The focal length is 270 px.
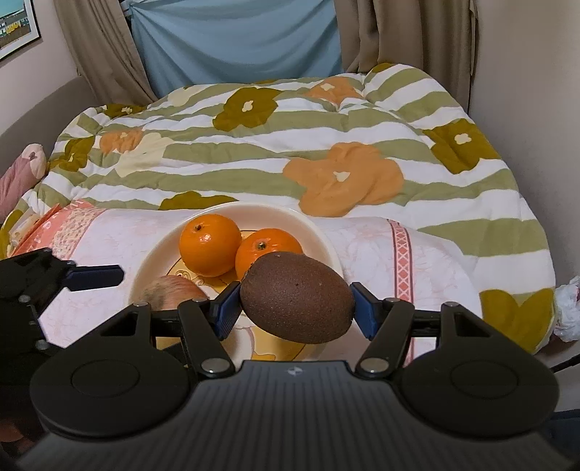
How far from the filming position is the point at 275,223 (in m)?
0.268

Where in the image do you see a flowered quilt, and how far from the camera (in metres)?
[276, 145], 0.723 metres

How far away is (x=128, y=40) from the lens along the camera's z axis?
1.028 meters

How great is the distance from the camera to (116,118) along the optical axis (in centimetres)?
112.9

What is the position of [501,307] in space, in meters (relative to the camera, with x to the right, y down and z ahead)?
(0.350, 0.139, 0.341)

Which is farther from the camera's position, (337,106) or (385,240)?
(337,106)

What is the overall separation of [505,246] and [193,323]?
1.688 feet

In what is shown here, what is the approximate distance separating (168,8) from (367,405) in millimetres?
1703

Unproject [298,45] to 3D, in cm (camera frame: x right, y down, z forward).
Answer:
(2.5, -90.5, 114.9)

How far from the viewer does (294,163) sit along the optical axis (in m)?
0.656

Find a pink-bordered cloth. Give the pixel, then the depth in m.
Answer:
[366,246], 0.256 m

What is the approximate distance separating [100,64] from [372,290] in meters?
1.794

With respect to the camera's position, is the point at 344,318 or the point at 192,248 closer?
the point at 344,318

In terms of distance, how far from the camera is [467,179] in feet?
1.701

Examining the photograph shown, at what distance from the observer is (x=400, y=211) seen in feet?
1.712

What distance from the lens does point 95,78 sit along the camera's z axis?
1.148 m

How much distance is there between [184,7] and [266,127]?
104.3 cm

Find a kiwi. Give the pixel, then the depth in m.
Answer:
(297, 297), 0.115 m

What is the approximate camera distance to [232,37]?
1142 mm

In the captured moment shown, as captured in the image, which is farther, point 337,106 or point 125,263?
point 337,106
